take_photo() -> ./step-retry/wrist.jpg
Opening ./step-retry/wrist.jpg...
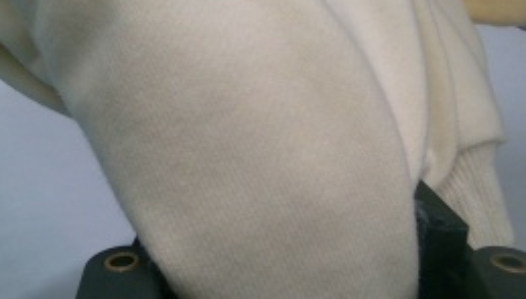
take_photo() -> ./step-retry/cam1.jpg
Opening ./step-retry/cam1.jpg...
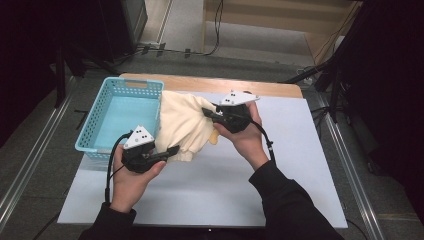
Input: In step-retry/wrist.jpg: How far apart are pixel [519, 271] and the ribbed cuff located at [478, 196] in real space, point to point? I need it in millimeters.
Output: 75 mm
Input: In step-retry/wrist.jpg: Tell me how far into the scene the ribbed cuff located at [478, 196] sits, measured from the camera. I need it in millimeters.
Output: 143 mm
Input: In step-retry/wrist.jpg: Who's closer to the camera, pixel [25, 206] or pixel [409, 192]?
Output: Pixel [409, 192]
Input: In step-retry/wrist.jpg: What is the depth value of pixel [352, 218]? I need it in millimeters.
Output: 73 mm
